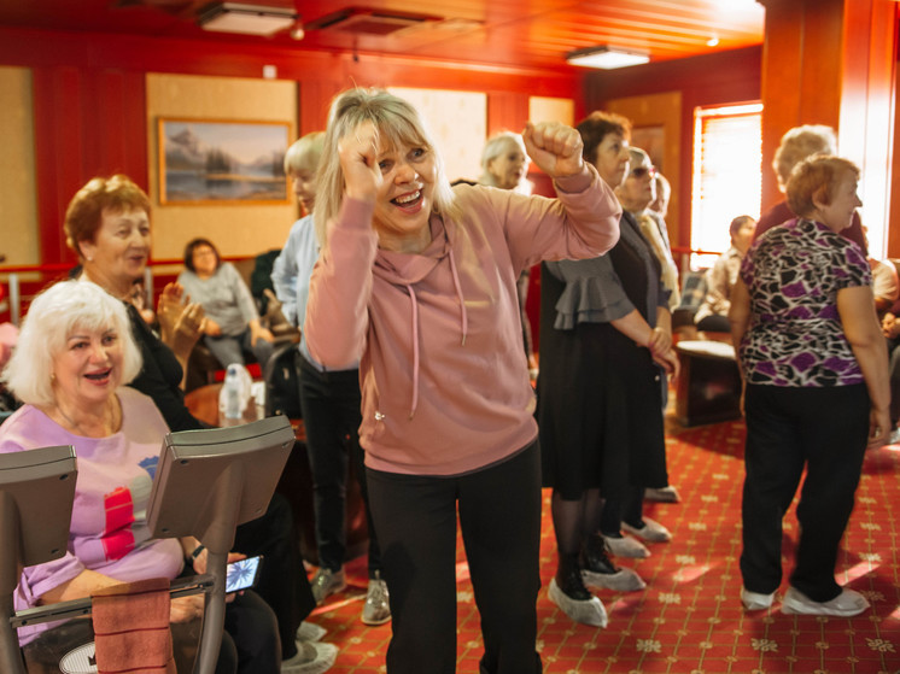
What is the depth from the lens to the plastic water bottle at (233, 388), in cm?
336.7
